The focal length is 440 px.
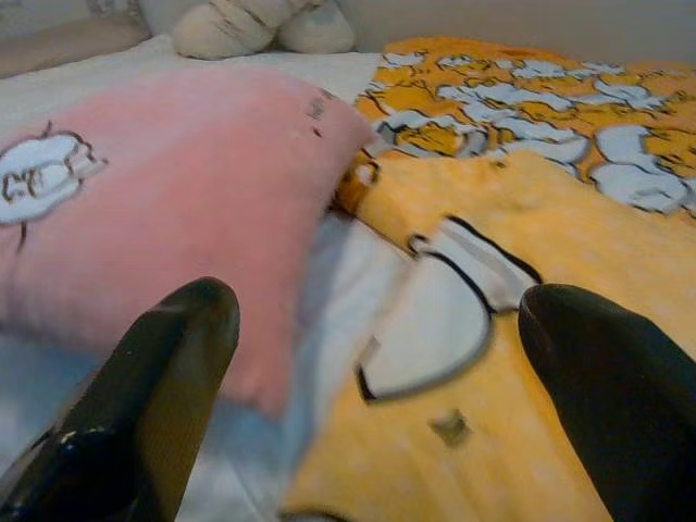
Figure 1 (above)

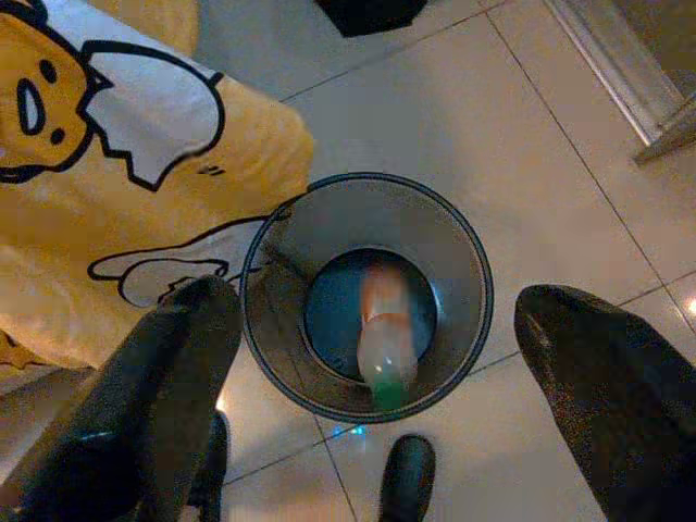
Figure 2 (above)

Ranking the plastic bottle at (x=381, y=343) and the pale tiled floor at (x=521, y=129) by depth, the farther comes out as the pale tiled floor.
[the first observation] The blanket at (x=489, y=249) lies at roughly 32.6 centimetres from the camera.
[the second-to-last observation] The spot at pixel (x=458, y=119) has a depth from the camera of 69.8 centimetres.
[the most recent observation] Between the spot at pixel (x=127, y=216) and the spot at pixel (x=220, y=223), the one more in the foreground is the spot at pixel (x=127, y=216).
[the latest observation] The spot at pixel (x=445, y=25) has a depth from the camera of 78.5 centimetres.
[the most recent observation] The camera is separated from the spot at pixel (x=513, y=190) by 71.6 centimetres.
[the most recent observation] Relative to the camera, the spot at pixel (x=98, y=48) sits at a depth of 25.2 centimetres.
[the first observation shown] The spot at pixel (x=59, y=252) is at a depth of 23.9 centimetres.
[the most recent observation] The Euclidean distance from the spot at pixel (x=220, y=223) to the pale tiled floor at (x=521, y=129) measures 55.2 centimetres.
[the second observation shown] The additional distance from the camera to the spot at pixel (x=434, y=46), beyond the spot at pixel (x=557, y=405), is 69.5 centimetres.
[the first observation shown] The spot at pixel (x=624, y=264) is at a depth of 29.0 centimetres.
